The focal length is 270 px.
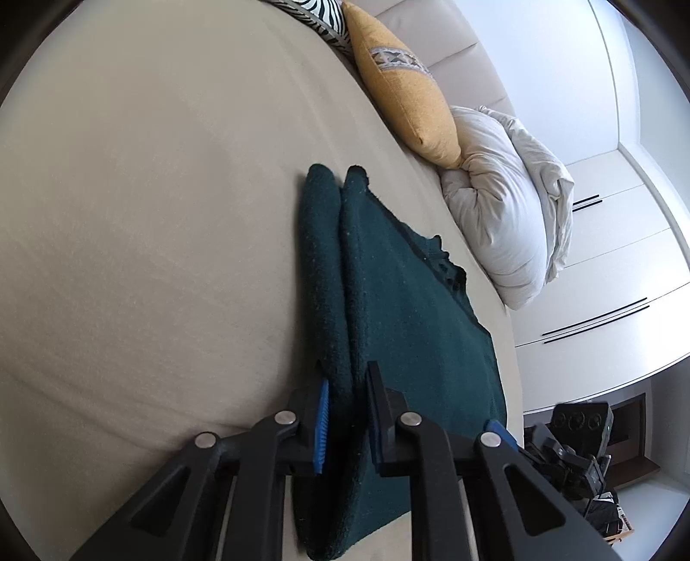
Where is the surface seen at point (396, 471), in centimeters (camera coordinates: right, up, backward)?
(1.5, -5.2, -6.6)

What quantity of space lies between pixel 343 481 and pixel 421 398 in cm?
9.5

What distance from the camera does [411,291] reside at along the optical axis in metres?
0.21

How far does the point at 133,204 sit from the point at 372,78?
19.23 inches

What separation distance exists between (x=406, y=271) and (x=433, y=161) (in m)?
0.46

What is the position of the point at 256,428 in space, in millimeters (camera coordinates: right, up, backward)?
(-27, -40, -71)

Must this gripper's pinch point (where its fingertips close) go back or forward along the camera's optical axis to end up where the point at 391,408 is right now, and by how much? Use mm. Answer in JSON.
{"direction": "back", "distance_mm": 44}

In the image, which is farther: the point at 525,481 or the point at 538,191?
the point at 538,191

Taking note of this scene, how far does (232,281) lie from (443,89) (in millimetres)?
1735

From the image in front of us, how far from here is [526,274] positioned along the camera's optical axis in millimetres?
647

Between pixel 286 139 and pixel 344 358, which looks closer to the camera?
pixel 344 358

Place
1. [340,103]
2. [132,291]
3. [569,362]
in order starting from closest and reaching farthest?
[132,291]
[340,103]
[569,362]

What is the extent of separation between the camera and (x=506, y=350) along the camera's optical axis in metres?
0.75

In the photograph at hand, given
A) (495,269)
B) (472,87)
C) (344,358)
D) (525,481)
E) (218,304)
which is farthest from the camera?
(472,87)

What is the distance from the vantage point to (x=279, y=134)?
0.15 m

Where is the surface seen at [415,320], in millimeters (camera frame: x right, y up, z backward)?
(55, -18, -203)

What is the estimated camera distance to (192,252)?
0.09 m

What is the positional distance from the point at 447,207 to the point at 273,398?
640mm

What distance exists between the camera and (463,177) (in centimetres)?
61.7

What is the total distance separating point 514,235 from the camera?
0.52 m

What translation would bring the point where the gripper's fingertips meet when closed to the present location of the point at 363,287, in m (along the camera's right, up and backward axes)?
(0.010, 0.041, -0.014)

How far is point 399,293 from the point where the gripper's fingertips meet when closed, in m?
0.09

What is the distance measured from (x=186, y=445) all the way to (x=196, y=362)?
0.097 ft

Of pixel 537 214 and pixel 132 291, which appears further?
pixel 537 214

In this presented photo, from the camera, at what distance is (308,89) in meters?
0.20

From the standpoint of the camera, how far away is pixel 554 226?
22.01 inches

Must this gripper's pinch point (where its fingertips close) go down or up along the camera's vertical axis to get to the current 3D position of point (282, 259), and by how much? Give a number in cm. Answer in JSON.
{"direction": "up", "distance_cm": 5.4}
